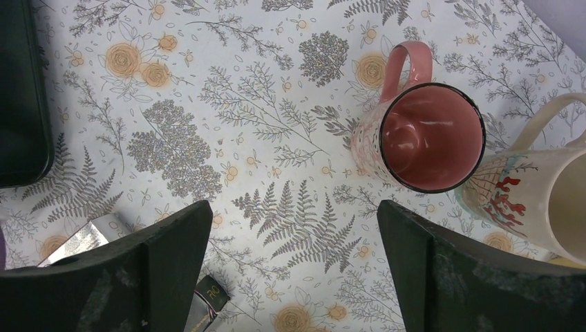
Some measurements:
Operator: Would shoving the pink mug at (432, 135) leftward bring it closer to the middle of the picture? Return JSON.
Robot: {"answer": "yes"}
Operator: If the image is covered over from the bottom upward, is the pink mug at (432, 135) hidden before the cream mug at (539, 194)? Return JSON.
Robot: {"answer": "no"}
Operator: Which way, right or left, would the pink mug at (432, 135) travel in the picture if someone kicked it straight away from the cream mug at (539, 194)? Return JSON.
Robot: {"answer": "left"}
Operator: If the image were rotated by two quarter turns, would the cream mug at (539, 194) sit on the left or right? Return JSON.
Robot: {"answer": "left"}
